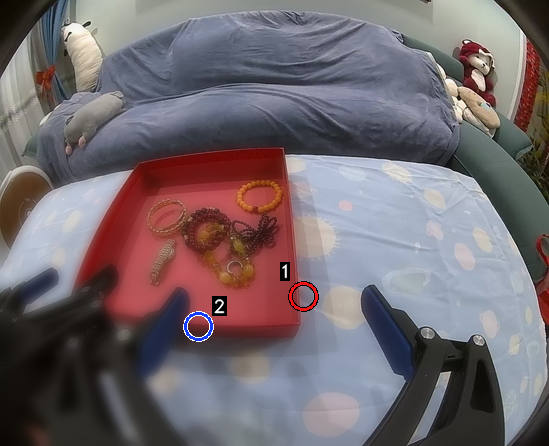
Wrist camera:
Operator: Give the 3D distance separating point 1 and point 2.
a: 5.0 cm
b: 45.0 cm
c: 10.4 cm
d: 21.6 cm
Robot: c: 10.4 cm
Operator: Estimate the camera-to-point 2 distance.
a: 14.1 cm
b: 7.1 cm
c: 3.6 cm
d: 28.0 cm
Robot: a: 14.1 cm
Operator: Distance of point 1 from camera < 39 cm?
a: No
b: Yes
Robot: b: Yes
